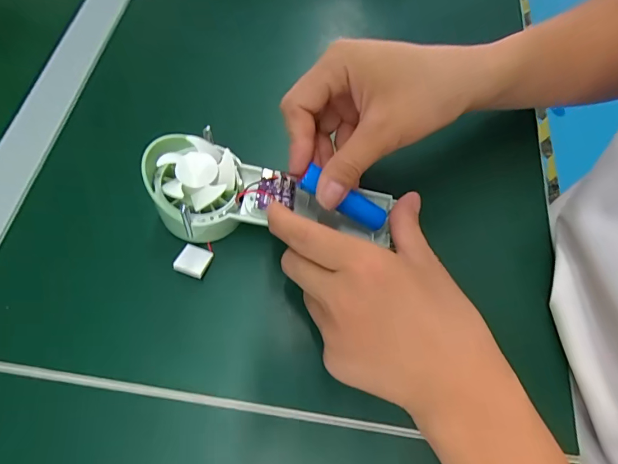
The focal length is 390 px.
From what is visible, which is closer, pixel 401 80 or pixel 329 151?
pixel 401 80

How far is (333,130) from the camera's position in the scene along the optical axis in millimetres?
282

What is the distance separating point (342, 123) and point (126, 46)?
0.305 metres

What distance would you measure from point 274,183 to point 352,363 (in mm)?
130

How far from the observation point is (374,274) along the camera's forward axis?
0.199 m

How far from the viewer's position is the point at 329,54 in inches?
8.90

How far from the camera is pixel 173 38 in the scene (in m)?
0.444

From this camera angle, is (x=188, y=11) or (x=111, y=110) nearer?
(x=188, y=11)

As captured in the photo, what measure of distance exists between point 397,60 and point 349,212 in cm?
9.6

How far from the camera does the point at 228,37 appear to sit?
486mm

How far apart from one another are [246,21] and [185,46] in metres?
0.081

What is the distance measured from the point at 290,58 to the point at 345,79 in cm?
38.7

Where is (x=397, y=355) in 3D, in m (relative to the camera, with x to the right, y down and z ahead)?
(0.045, 0.062, 0.199)

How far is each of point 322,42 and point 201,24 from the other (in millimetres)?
216

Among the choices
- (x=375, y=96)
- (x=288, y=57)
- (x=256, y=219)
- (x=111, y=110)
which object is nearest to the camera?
(x=375, y=96)

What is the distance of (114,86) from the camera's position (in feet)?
1.585

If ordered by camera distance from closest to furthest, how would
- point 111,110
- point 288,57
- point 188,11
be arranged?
1. point 188,11
2. point 111,110
3. point 288,57

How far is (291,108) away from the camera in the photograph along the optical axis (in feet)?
0.769

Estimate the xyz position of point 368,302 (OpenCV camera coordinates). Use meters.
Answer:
(0.030, 0.036, 0.199)

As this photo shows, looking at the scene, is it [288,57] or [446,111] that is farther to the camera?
[288,57]

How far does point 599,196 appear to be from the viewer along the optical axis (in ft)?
0.791

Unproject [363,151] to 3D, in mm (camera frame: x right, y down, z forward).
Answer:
(32, -47, 232)

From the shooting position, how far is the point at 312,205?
28.1 centimetres
